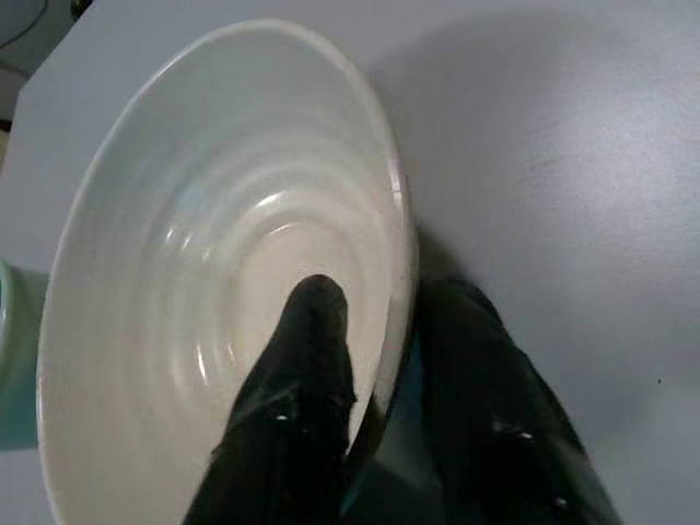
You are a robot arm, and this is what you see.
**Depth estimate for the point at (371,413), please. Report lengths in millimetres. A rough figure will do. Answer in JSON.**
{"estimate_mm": 73}

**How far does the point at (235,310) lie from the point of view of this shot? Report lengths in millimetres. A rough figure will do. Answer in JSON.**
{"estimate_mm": 169}

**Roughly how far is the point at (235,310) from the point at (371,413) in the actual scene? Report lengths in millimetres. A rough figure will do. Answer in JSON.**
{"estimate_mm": 106}

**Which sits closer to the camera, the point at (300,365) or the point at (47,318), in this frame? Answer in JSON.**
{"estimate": "point at (300,365)"}

